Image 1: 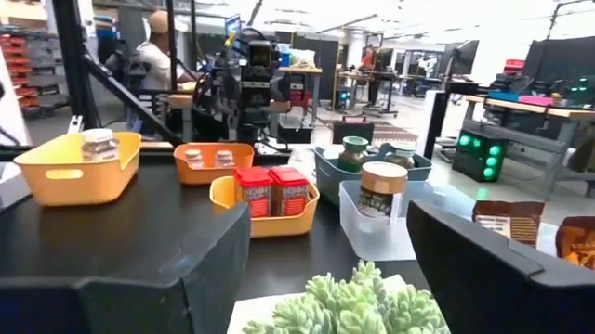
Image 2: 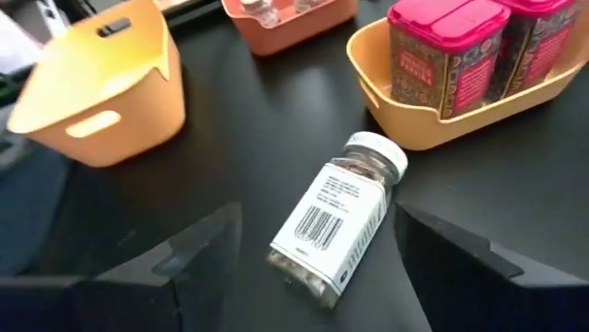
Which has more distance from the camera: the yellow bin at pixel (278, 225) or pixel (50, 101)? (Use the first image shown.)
Pixel (50, 101)
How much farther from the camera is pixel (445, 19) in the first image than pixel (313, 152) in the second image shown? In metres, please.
4.04 metres
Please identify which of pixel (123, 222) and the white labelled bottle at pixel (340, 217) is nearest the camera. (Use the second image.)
The white labelled bottle at pixel (340, 217)
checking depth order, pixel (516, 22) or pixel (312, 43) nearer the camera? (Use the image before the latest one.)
Pixel (516, 22)
